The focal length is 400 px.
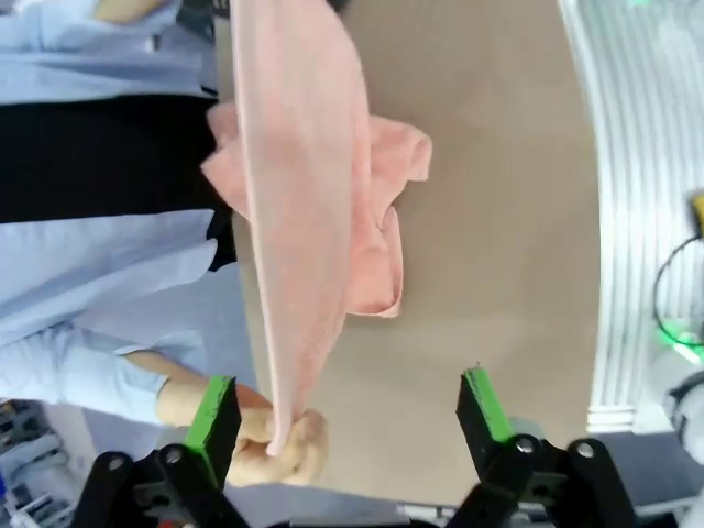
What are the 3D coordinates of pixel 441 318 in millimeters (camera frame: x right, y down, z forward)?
(136, 72, 585)

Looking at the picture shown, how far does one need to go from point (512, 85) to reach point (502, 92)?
0.02 m

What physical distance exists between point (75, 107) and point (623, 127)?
0.86 meters

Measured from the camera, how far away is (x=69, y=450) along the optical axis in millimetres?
2942

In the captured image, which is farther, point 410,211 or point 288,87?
point 410,211

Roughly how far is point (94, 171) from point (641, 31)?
93.4 centimetres

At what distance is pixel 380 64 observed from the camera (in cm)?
54.5

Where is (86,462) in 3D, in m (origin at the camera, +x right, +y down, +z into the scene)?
(-2.476, 1.798, 2.839)

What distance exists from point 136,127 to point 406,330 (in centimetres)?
51.6

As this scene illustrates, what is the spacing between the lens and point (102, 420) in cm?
256.1

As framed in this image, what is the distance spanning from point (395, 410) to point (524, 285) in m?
0.30

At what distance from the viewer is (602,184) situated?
1.919 feet

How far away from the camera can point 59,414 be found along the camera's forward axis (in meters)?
2.85

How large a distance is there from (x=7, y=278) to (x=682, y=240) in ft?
3.42

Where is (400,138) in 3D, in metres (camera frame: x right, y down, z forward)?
(0.070, -0.186, 0.536)

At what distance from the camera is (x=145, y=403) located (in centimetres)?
35.8

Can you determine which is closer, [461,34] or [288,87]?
[288,87]

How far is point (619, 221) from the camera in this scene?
585 mm

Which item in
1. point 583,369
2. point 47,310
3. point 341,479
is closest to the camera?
point 47,310

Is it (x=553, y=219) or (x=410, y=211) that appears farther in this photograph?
(x=410, y=211)

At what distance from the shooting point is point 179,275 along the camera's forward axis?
0.59 meters

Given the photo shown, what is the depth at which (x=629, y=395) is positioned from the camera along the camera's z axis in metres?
0.62

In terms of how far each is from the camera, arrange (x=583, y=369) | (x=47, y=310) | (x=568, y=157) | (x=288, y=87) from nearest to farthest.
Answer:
1. (x=288, y=87)
2. (x=47, y=310)
3. (x=568, y=157)
4. (x=583, y=369)
